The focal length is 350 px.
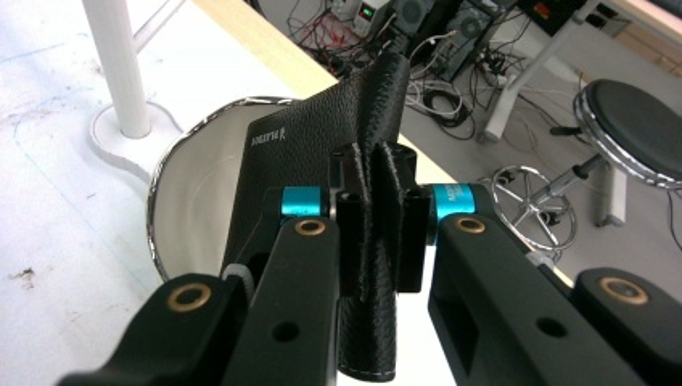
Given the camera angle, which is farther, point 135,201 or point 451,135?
point 451,135

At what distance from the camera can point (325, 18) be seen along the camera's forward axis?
159.3 centimetres

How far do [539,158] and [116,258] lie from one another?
1.650 metres

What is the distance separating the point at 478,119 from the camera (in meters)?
1.526

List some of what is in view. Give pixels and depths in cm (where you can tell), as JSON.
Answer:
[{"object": "black leather wallet", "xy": [322, 153]}, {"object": "white bowl", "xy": [188, 200], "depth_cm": 19.0}]

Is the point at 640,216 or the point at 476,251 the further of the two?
the point at 640,216

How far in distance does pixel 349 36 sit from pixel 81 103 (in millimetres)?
1462

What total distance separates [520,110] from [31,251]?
6.058ft

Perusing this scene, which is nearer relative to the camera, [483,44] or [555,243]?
[555,243]

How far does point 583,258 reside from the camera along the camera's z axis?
4.179 ft

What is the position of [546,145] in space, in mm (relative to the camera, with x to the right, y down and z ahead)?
(933, -213, 1579)

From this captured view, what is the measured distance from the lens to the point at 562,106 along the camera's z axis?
1804 millimetres

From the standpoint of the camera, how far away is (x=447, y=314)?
0.247ft

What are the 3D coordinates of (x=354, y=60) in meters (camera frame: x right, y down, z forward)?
(0.058, -0.544, 1.438)

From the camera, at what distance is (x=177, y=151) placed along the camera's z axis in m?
0.178

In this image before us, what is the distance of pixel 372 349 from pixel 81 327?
187 mm

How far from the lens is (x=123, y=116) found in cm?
24.1

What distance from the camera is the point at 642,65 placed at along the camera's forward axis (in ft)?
4.287
